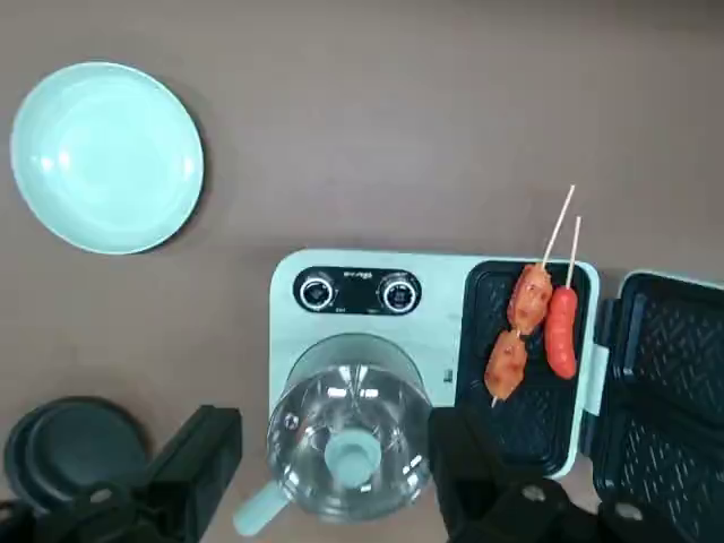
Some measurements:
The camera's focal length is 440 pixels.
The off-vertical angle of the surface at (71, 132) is 87°.
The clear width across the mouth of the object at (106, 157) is 19 cm.
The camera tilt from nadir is 9°.
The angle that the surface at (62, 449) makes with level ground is 2°.
